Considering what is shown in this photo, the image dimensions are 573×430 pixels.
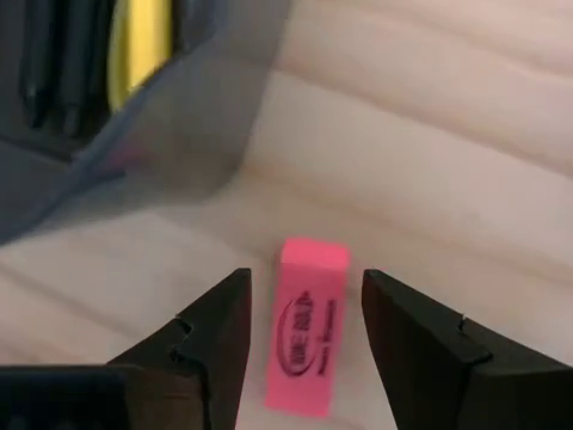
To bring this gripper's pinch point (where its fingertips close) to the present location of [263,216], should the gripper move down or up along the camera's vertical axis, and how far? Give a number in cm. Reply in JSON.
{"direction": "up", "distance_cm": 1.9}

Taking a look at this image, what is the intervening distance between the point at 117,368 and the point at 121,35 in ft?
0.365

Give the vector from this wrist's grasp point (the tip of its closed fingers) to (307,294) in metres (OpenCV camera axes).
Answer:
(-0.001, 0.003, -0.001)

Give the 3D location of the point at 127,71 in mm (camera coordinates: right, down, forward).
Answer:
(-48, -43, 115)

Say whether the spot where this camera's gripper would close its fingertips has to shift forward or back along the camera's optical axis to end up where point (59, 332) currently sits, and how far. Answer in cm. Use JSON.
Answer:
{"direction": "forward", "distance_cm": 2.1}

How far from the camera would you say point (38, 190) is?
131 millimetres

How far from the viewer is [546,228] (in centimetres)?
11.8

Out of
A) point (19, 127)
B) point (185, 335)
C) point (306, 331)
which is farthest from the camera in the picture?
point (19, 127)

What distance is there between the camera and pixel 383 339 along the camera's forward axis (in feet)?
0.301

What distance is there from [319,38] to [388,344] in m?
0.093

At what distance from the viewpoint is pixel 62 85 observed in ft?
0.398

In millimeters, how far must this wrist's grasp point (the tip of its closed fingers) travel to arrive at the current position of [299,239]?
15

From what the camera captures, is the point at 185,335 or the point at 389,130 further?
the point at 389,130

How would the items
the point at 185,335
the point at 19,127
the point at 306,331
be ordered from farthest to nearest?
1. the point at 19,127
2. the point at 306,331
3. the point at 185,335

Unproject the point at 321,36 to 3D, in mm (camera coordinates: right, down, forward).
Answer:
(11, -57, 124)

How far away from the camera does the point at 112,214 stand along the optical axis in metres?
0.129

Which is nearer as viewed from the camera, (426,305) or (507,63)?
(426,305)

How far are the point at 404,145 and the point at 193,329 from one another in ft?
0.280

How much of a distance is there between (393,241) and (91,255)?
100mm

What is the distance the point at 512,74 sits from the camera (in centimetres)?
11.9

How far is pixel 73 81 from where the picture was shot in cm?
12.0

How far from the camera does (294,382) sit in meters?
0.109

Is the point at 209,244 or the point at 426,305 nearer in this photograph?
the point at 426,305

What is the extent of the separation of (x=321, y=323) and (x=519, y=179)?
74 mm

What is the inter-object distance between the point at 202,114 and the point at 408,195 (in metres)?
0.070

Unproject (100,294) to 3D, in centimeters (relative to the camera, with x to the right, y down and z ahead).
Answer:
(-6.3, 2.7, 12.9)

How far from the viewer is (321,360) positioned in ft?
0.354
